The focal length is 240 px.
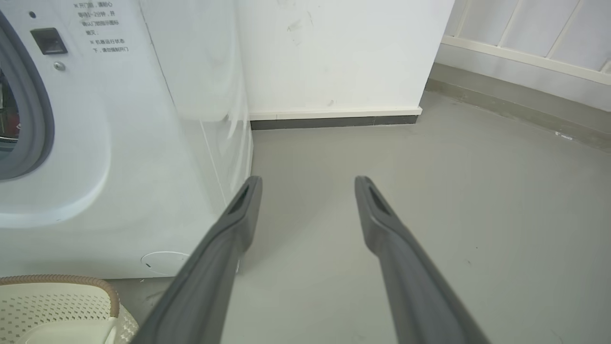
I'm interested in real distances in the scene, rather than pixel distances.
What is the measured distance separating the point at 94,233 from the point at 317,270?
0.427m

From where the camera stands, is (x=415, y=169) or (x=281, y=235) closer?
(x=281, y=235)

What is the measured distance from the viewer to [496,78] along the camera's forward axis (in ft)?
4.027

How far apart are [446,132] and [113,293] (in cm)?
112.1

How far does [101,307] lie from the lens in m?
0.398

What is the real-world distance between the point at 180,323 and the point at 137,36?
22.9 cm

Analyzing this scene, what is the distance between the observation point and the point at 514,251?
1.889ft

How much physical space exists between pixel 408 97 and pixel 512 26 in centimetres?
73.4

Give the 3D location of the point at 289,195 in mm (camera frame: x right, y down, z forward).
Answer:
(-42, 76, 705)

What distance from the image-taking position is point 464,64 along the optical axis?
1.274m

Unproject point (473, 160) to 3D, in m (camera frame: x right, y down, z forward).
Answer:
(0.604, -0.031, 0.826)

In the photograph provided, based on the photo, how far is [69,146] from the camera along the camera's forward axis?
27.9cm

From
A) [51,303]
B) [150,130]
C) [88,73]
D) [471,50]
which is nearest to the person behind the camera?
[88,73]

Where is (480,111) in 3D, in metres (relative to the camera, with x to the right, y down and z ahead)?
(0.834, -0.276, 1.085)

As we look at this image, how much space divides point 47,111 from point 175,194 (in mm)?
164

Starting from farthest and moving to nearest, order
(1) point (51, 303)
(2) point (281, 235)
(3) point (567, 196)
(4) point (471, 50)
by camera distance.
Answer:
(4) point (471, 50) → (3) point (567, 196) → (2) point (281, 235) → (1) point (51, 303)

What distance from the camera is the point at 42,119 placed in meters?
0.248

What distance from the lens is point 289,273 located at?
536 millimetres

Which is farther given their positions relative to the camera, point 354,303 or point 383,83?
point 383,83

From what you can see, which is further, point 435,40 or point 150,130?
point 435,40

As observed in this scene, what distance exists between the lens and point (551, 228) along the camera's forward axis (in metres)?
0.621

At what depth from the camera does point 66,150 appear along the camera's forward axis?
0.281 meters

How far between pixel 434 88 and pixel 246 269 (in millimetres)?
1264
